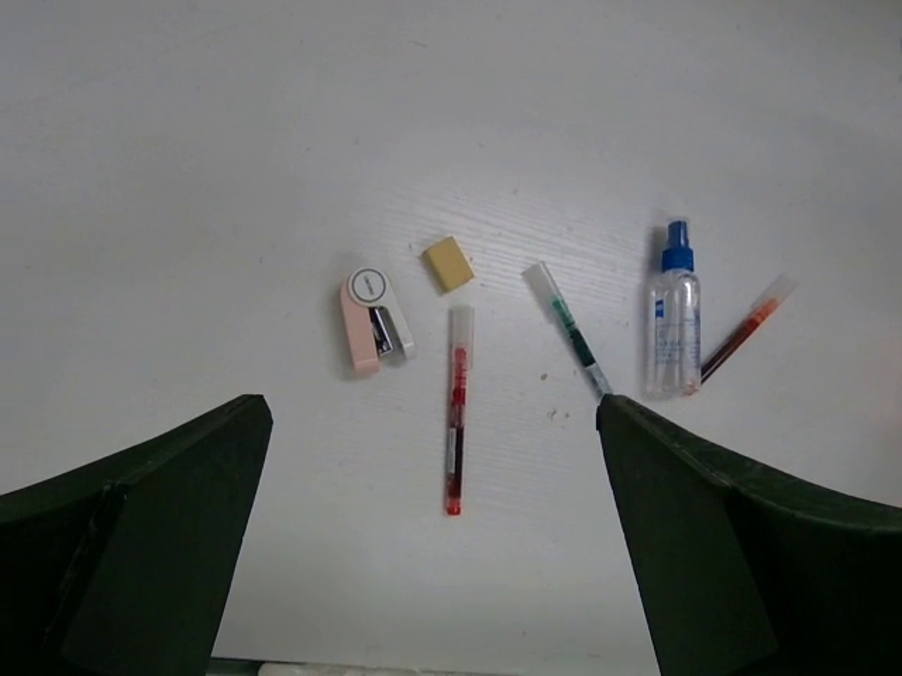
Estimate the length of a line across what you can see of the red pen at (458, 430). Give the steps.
Physical span ~ 14.0 cm
Edges: (456, 514), (462, 306)
Apparent span = sqrt((462 - 456)**2 + (514 - 306)**2) = 208 px
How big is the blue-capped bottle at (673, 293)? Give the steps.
Physical span ~ 12.9 cm
Edges: (673, 221), (673, 395)
Apparent span = 395 - 221 = 174 px
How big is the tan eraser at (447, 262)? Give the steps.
Physical span ~ 3.3 cm
Edges: (437, 243), (460, 286)
Apparent span = sqrt((460 - 437)**2 + (286 - 243)**2) = 49 px
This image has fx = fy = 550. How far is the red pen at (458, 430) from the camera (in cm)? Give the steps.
Distance = focal length * physical span / apparent span = 550 * 14.0 / 208 = 37.0 cm
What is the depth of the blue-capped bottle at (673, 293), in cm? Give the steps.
Distance = focal length * physical span / apparent span = 550 * 12.9 / 174 = 40.8 cm
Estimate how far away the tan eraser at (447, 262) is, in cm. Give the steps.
Distance = focal length * physical span / apparent span = 550 * 3.3 / 49 = 37.0 cm
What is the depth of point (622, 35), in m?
0.430
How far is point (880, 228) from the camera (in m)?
0.484
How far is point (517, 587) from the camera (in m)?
0.378
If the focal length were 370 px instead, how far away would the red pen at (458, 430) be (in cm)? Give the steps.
Distance = focal length * physical span / apparent span = 370 * 14.0 / 208 = 24.9 cm
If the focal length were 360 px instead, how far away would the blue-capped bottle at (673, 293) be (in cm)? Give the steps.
Distance = focal length * physical span / apparent span = 360 * 12.9 / 174 = 26.7 cm
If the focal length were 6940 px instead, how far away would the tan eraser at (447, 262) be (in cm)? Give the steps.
Distance = focal length * physical span / apparent span = 6940 * 3.3 / 49 = 467.4 cm
